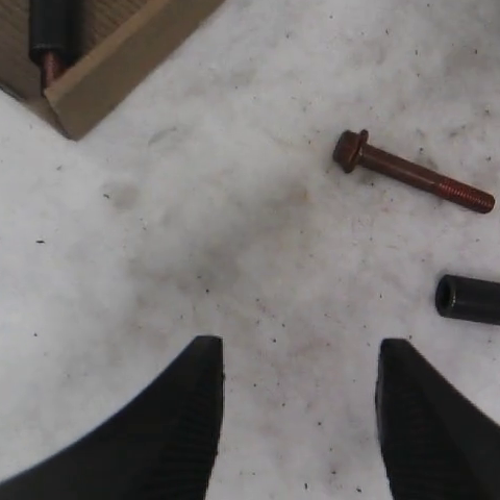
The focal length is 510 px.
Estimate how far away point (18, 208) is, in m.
0.20
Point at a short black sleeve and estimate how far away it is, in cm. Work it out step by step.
Location: (483, 300)
Edge pixels: (480, 322), (487, 281)
Size in the image = sqrt((487 - 480)**2 + (322 - 281)**2) = 42 px
True size ~ 1.7 cm
Depth = focal length * true size / size in the image = 510 * 1.7 / 42 = 20.6 cm
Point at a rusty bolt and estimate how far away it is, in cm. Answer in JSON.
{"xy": [410, 172], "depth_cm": 22.1}
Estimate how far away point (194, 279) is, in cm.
20.6
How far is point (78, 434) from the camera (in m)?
0.19
